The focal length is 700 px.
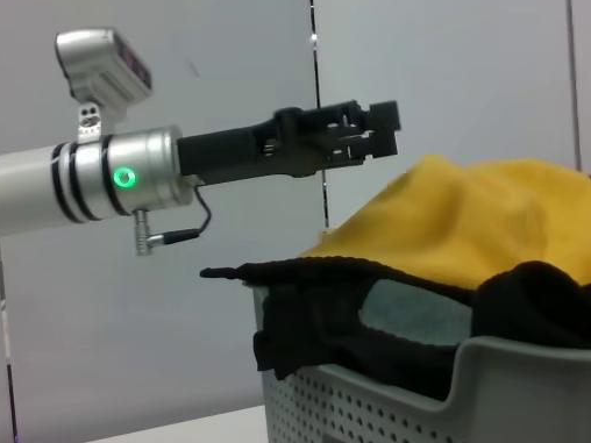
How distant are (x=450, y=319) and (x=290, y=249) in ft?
1.665

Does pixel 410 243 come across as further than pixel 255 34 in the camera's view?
No

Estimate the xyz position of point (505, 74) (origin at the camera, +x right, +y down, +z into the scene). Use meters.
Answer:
(0.192, -0.135, 0.651)

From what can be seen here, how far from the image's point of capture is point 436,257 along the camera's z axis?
46.6 centimetres

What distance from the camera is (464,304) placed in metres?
0.432

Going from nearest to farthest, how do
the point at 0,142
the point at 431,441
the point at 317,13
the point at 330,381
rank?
the point at 431,441 < the point at 330,381 < the point at 0,142 < the point at 317,13

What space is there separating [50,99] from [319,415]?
506 mm

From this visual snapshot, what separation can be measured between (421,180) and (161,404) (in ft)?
1.654

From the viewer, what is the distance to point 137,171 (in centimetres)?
46.3

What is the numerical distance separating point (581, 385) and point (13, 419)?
687mm

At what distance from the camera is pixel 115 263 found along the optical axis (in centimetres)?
81.9

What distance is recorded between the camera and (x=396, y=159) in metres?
0.799

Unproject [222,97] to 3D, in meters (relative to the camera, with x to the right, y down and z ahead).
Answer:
(-0.089, -0.152, 0.854)

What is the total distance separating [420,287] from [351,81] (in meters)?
0.463

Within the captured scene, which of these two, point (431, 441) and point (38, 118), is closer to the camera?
point (431, 441)

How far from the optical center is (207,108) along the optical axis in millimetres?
847

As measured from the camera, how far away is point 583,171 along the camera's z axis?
585mm

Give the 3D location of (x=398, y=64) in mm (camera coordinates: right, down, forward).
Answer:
(114, -174, 779)

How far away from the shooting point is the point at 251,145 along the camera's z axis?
0.469m

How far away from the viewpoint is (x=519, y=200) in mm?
474

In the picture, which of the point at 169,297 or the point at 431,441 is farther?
the point at 169,297

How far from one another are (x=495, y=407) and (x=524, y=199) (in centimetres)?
20.8

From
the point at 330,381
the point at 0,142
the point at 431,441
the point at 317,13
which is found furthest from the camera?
the point at 317,13
